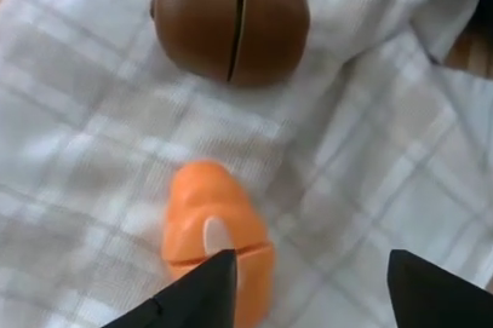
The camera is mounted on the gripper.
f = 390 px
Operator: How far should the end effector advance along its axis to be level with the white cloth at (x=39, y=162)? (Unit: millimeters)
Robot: 66
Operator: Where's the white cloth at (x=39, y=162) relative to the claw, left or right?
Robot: left
